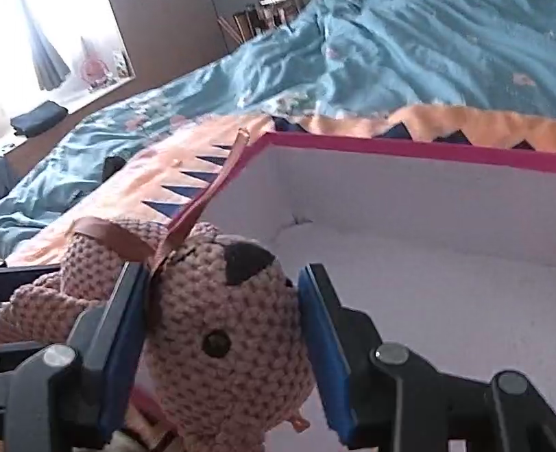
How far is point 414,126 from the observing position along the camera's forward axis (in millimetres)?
489

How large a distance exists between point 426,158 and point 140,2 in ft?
8.309

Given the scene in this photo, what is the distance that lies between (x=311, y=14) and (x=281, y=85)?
0.873 metres

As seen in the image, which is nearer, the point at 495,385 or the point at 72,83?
the point at 495,385

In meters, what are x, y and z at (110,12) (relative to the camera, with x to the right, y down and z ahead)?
(-0.962, -1.241, 2.091)

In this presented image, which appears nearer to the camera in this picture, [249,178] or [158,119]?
[249,178]

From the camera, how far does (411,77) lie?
2.971 feet

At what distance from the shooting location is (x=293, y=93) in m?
0.918

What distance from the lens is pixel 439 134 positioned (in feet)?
1.521

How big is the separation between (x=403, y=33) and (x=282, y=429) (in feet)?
3.747

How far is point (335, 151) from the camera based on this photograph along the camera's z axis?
34.2 centimetres

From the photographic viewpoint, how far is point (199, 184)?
55.2 cm

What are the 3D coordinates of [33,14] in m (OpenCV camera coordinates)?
(-1.420, -1.220, 1.932)

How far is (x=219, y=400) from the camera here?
0.350ft

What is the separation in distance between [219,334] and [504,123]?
1.528 feet

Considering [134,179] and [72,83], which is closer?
[134,179]

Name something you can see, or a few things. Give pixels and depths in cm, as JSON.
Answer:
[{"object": "blue duvet", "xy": [480, 49], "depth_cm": 96.0}]

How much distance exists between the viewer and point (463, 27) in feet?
3.598
